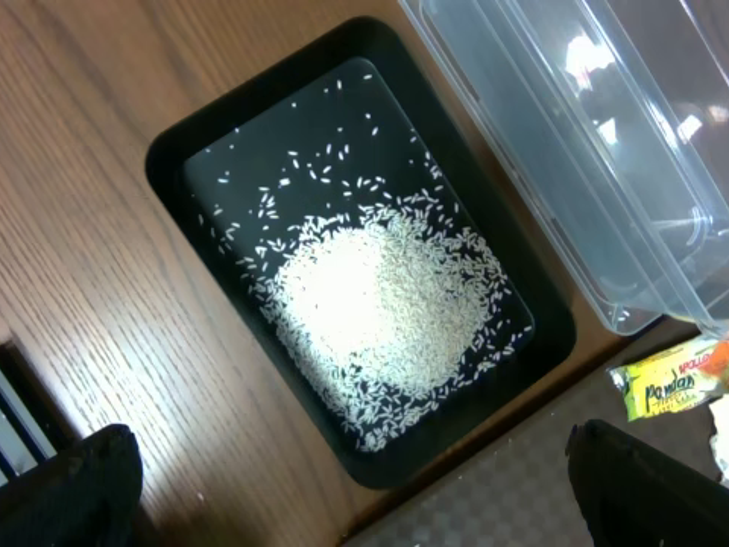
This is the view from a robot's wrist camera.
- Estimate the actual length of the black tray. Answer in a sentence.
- Measured end to end, the black tray is approximately 0.288 metres.
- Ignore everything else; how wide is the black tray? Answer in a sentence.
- The black tray has a width of 0.199 metres.
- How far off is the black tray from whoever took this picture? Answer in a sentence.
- The camera sees the black tray at a depth of 0.345 metres.
